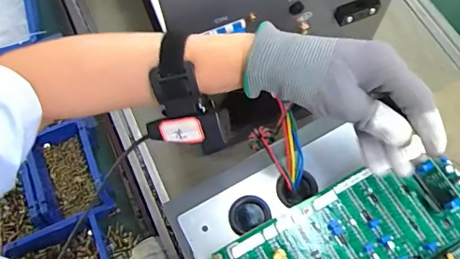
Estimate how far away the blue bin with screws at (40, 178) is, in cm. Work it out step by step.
Opposite edges: (40, 133), (63, 218)
Actual size: about 14.3 cm
Size in pixels = sqrt((63 - 40)^2 + (218 - 133)^2) = 88 px
Focal length: about 420 px
Depth = focal length * actual size / size in pixels = 420 * 14.3 / 88 = 68.2 cm
